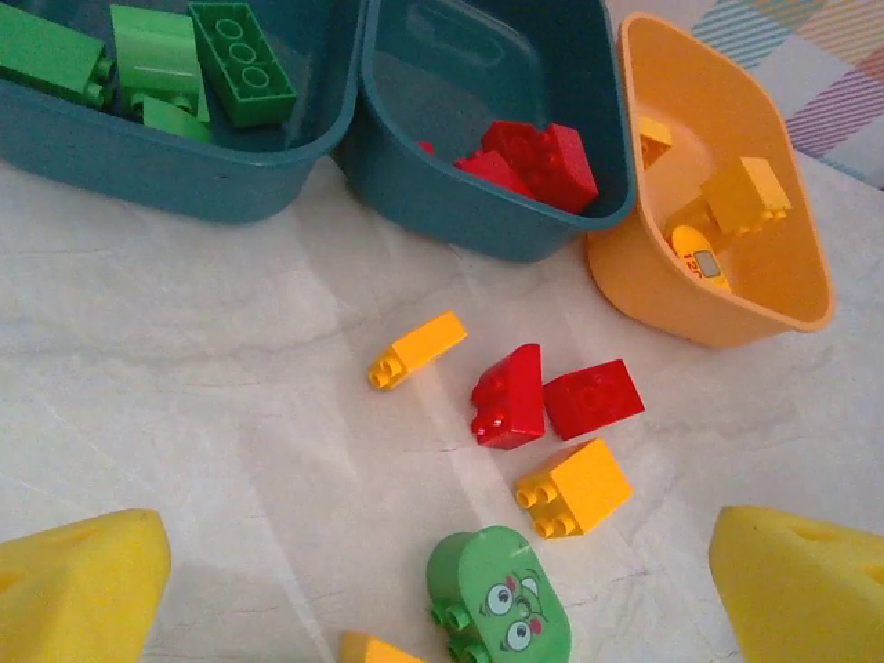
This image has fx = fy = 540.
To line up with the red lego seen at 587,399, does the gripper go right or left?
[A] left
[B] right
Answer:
[B]
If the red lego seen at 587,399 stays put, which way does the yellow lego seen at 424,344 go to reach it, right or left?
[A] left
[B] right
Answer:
[B]
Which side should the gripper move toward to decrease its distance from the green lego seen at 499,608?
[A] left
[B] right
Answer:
[B]
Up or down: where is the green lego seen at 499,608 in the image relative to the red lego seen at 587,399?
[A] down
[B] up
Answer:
[A]
